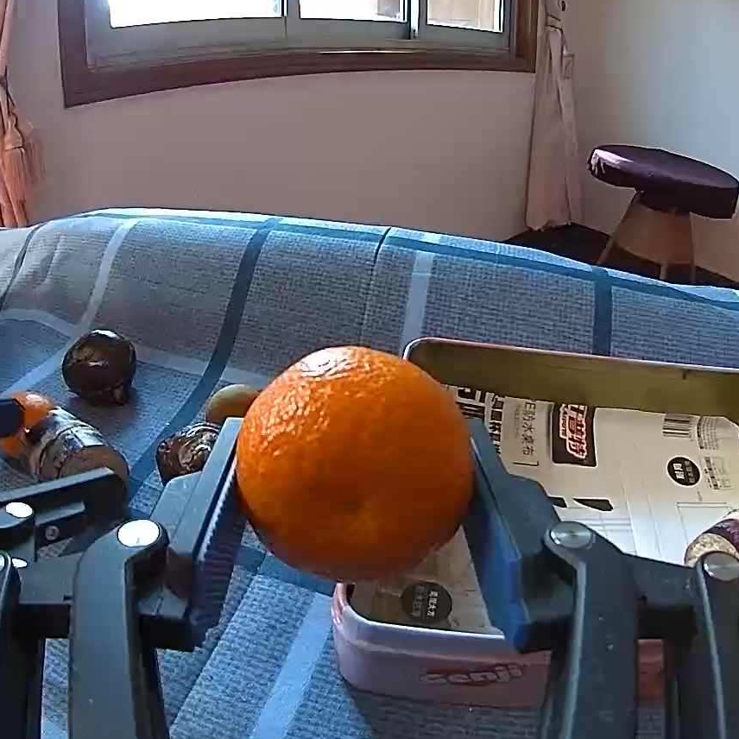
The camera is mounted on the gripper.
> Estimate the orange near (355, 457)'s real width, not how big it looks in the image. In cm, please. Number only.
4.5
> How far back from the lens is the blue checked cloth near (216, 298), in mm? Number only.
316
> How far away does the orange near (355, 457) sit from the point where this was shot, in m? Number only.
0.090
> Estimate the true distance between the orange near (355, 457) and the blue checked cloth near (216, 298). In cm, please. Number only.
24.2
